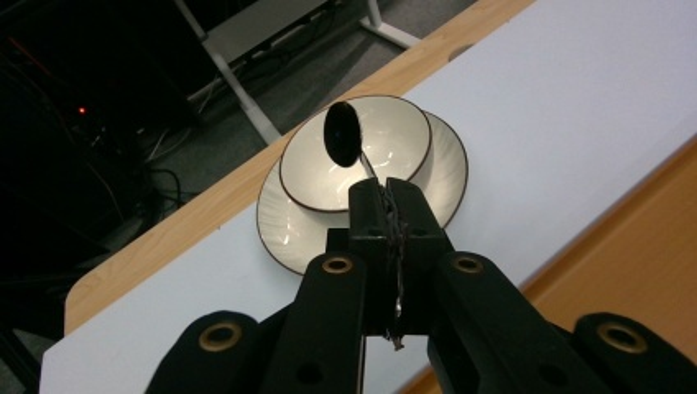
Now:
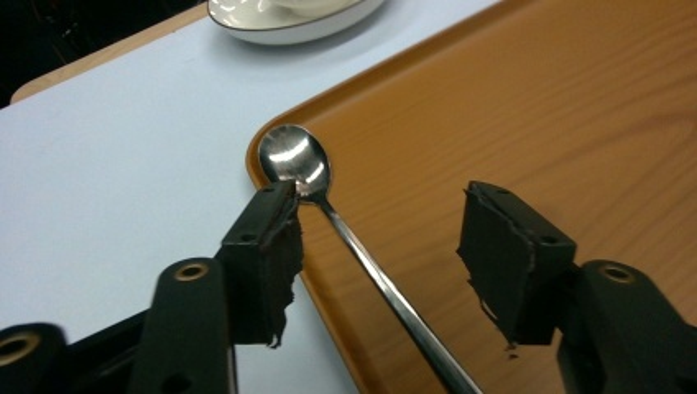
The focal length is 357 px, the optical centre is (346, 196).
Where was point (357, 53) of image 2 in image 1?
hidden
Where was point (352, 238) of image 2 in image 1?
out of view
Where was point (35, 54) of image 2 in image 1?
[71, 174]
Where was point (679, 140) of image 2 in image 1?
out of view
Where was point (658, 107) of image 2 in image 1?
out of view
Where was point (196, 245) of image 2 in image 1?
out of view
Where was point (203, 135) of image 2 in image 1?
out of view
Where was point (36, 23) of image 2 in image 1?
[71, 145]
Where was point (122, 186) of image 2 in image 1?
out of view
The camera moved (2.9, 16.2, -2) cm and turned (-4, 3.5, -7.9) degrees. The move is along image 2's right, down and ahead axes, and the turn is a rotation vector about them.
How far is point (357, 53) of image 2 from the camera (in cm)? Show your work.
Match in image 1: hidden, so can't triangulate
Depth: about 27.8 cm
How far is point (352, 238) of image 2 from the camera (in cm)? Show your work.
Match in image 1: out of view, so can't triangulate
Depth: about 17.8 cm
